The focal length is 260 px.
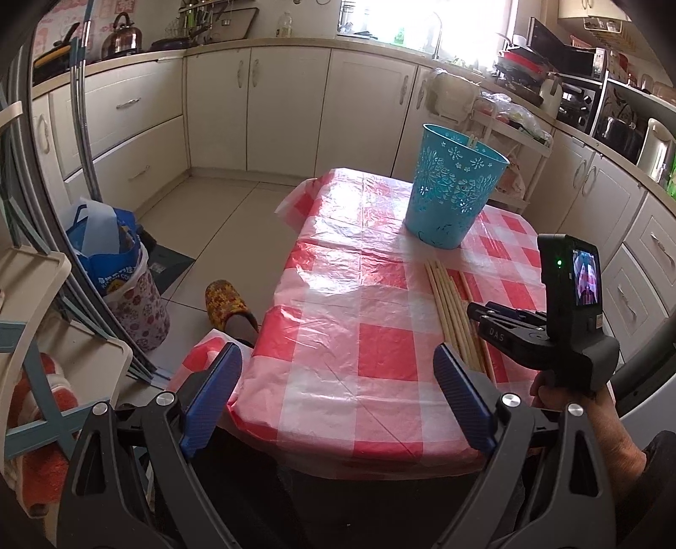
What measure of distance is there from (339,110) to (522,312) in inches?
43.77

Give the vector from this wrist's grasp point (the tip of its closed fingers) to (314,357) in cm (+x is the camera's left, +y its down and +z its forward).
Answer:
(1.8, 3.5, 8.0)

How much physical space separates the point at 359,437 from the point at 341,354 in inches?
2.94

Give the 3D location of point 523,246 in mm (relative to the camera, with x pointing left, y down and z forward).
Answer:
(-380, -56, 425)

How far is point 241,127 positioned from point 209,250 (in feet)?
2.19

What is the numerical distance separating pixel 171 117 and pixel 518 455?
4.957 feet

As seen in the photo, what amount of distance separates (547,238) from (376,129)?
1.10 m

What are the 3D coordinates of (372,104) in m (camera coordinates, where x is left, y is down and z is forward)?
(-0.158, -0.750, 0.963)

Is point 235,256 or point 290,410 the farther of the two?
point 235,256

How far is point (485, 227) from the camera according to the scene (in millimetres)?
449

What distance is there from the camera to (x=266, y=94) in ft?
3.17

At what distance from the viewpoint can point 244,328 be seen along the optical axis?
1.941 feet

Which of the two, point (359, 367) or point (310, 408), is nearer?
point (310, 408)

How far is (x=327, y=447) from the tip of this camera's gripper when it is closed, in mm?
96

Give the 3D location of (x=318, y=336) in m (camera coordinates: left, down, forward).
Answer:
(0.016, 0.055, 0.227)

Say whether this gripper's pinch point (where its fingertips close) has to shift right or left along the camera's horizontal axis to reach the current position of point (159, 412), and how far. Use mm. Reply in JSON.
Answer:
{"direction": "left", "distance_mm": 56}

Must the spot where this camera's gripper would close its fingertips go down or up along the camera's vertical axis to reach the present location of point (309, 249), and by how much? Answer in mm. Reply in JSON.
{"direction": "up", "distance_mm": 65}

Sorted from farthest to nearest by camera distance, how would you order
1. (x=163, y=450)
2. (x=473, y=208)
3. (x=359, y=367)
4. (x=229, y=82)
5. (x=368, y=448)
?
(x=229, y=82) > (x=473, y=208) > (x=359, y=367) > (x=368, y=448) > (x=163, y=450)

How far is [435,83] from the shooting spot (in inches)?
30.48

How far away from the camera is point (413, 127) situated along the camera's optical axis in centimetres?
100.3

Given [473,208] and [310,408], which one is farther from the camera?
[473,208]

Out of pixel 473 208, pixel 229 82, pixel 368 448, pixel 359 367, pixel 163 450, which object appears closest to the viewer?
pixel 163 450

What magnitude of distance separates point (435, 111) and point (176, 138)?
1.26 meters

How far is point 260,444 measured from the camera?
161mm

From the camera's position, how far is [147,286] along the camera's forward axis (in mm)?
514

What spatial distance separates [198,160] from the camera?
4.038 feet

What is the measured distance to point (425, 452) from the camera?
16.0cm
